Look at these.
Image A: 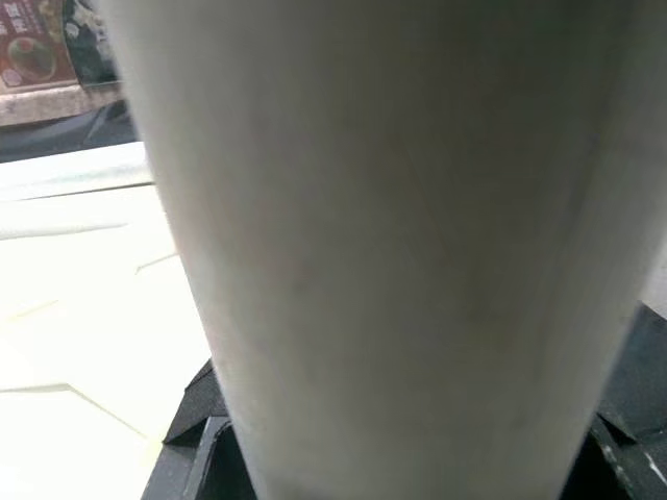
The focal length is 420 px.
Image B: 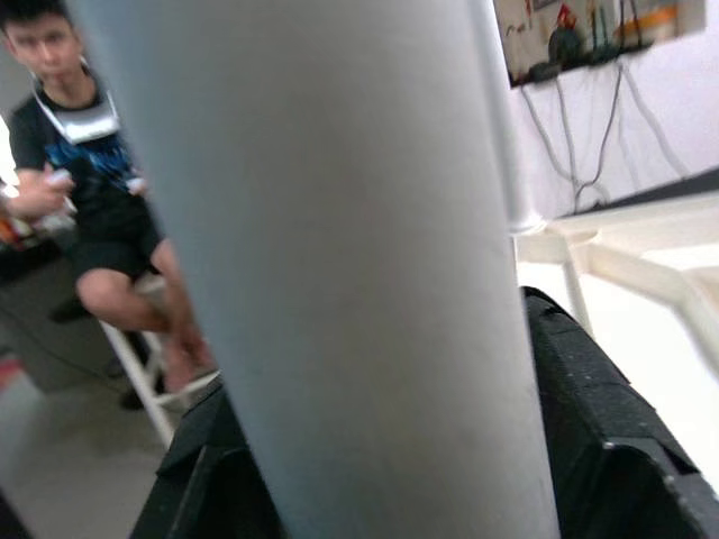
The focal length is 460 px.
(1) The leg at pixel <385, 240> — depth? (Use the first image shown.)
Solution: ~4.4 cm.
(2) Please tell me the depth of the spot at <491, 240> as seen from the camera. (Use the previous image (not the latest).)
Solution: ~4.4 cm.
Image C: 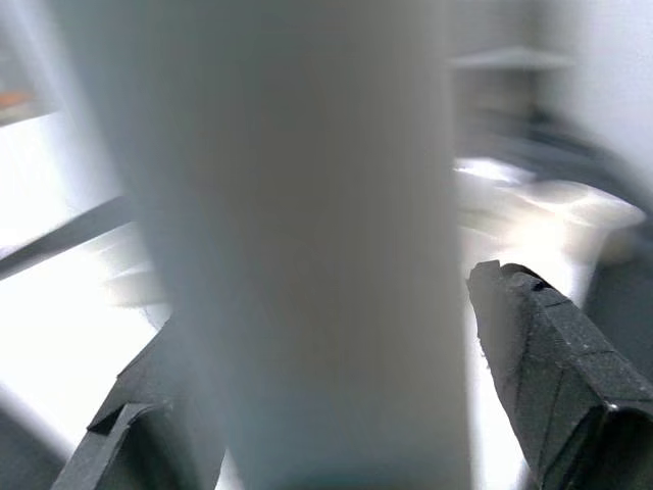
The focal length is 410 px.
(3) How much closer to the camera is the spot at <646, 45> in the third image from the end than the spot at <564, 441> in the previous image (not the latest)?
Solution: 2.2 cm.
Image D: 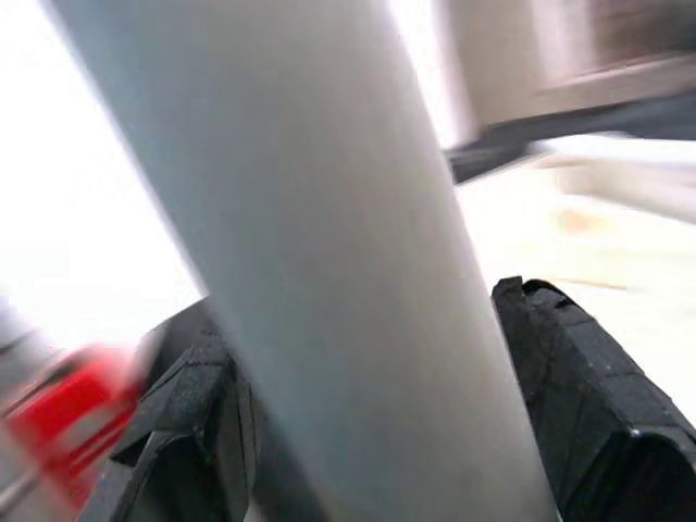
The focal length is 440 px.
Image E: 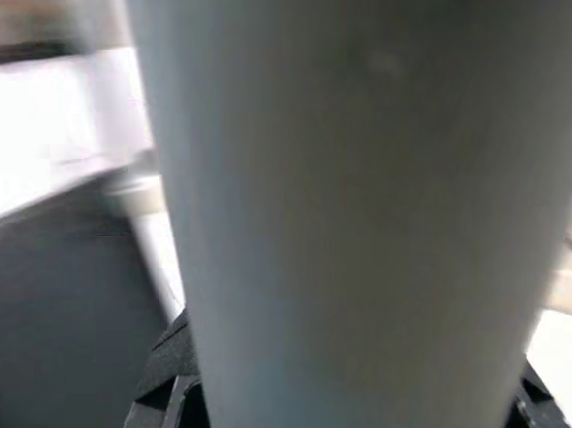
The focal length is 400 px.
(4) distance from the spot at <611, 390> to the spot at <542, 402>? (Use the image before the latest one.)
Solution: ~1.3 cm.
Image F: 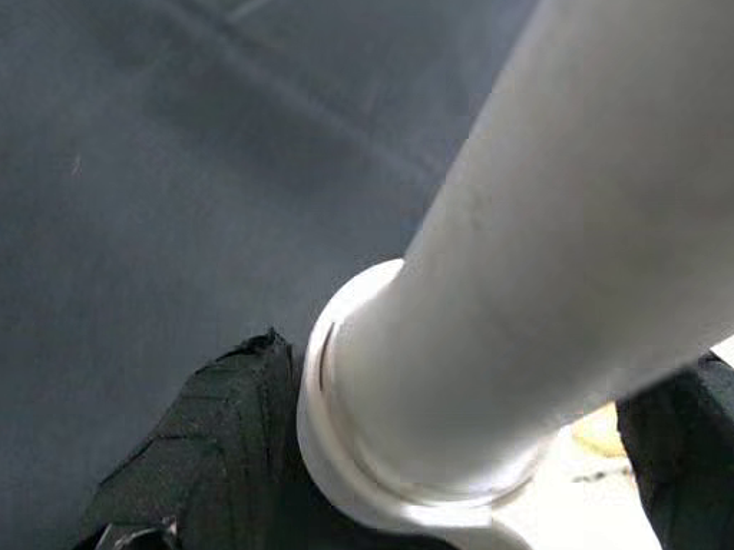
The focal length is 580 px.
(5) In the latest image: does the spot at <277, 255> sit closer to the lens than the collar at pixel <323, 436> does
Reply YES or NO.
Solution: NO.
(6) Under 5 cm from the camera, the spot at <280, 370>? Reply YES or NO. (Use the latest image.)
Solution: NO.
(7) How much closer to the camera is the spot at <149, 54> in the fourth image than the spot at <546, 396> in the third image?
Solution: 2.3 cm.
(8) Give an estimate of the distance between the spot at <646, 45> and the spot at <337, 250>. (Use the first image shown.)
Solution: ~3.5 cm.
